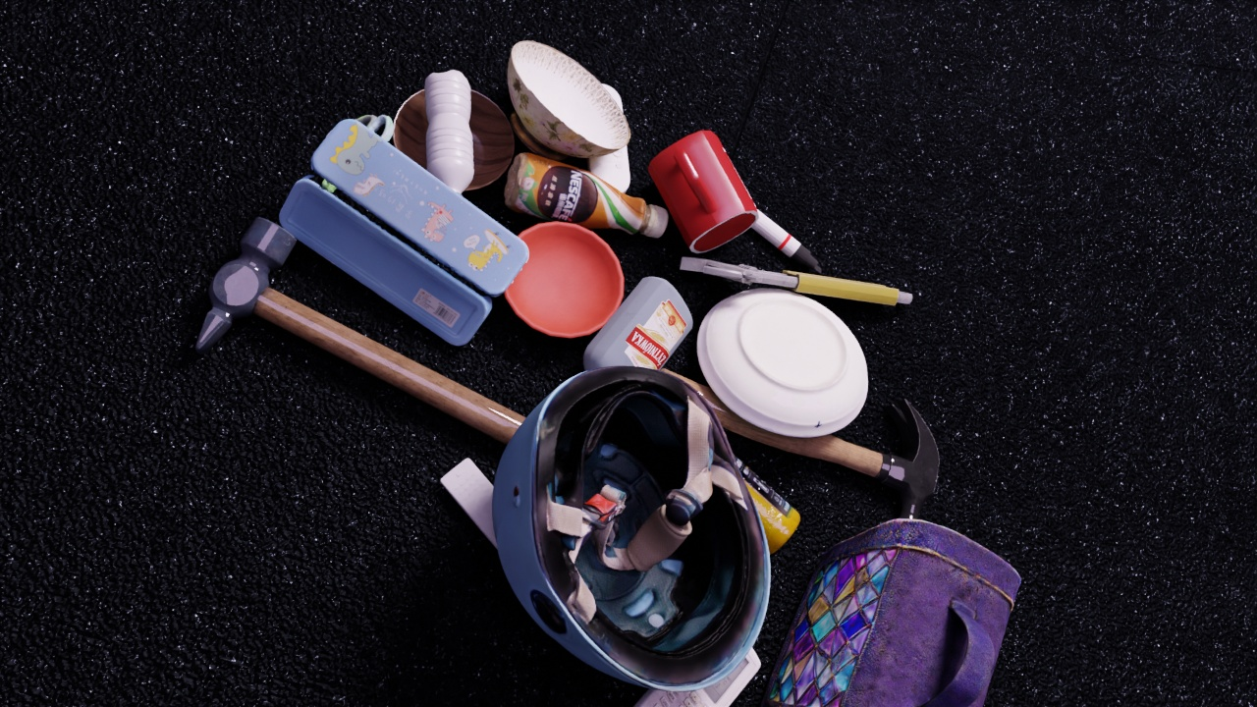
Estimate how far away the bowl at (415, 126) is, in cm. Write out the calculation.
Edge pixels: (392, 142), (514, 142)
Real span ≈ 12.3 cm
Span in pixels = 514 - 392 = 122 px
Focal length ≈ 900 px
Distance from the camera = focal length × real span / span in pixels = 900 × 12.3 / 122 = 90.7 cm
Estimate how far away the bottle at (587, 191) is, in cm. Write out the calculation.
Edge pixels: (506, 176), (666, 226)
Real span ≈ 17.0 cm
Span in pixels = √((666 - 506)² + (226 - 176)²) = 168 px
Distance from the camera = focal length × real span / span in pixels = 900 × 17.0 / 168 = 91.1 cm
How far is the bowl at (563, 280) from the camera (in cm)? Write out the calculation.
Edge pixels: (504, 293), (624, 293)
Real span ≈ 11.8 cm
Span in pixels = 624 - 504 = 120 px
Distance from the camera = focal length × real span / span in pixels = 900 × 11.8 / 120 = 88.5 cm
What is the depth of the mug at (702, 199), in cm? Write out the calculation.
Edge pixels: (675, 141), (729, 241)
Real span ≈ 11.6 cm
Span in pixels = √((729 - 675)² + (241 - 141)²) = 114 px
Distance from the camera = focal length × real span / span in pixels = 900 × 11.6 / 114 = 91.6 cm
